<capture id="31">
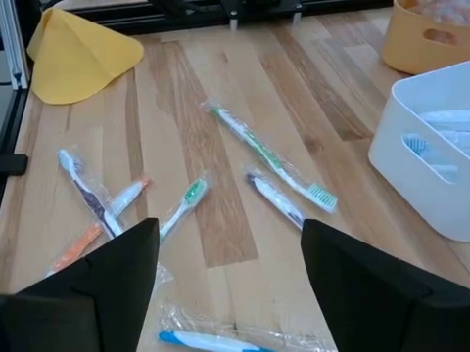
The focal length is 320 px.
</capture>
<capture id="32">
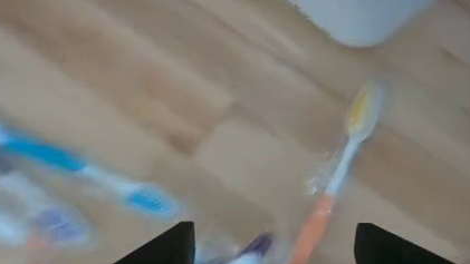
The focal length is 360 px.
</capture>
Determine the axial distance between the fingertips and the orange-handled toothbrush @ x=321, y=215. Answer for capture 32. approximately 8.9 cm
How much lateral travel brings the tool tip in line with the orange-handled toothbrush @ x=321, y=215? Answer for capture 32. right by 3.5 cm
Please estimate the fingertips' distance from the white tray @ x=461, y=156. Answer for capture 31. approximately 22.0 cm
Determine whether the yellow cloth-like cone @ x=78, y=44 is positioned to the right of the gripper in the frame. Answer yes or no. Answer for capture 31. no
